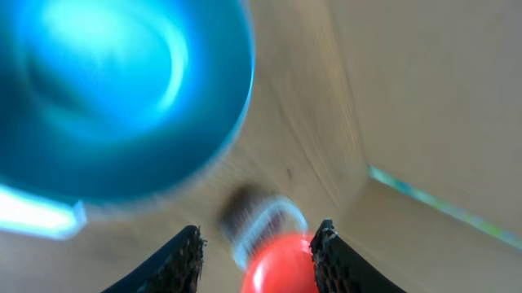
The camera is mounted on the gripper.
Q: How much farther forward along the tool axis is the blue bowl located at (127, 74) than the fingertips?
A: Estimated 13.7 centimeters.
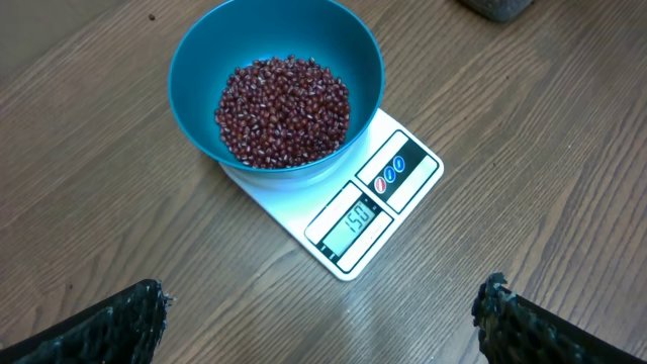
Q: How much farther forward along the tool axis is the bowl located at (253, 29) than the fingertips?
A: Estimated 26.3 centimeters.
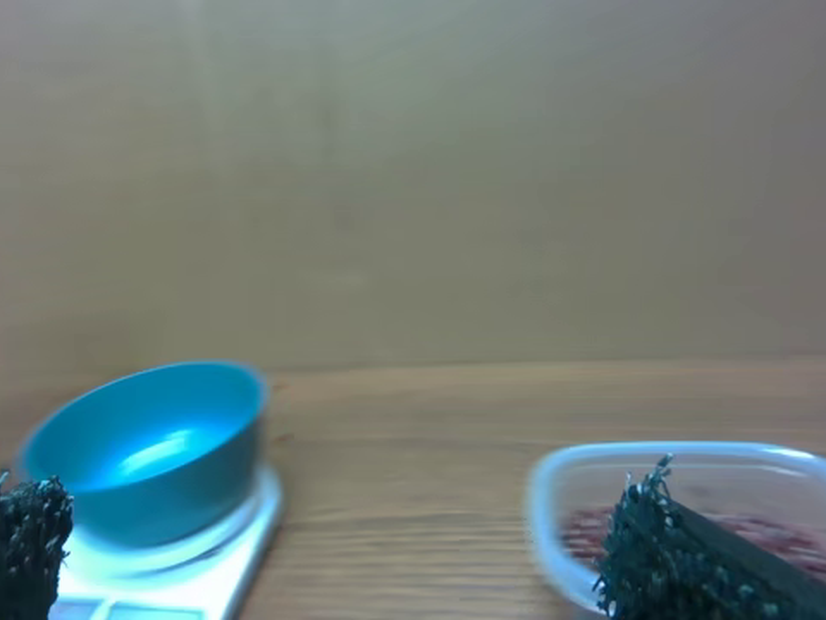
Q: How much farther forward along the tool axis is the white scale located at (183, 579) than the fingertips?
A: Estimated 17.5 centimeters.
